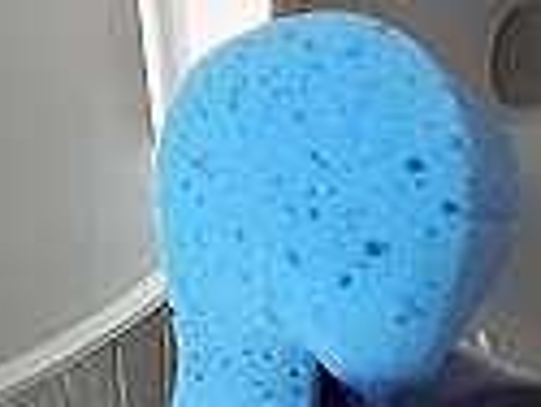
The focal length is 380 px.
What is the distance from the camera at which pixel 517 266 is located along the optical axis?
19.20 inches

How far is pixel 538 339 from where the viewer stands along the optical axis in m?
0.489

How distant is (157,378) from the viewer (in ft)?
2.357

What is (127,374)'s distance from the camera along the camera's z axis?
2.201 feet

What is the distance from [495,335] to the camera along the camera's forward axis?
530 millimetres
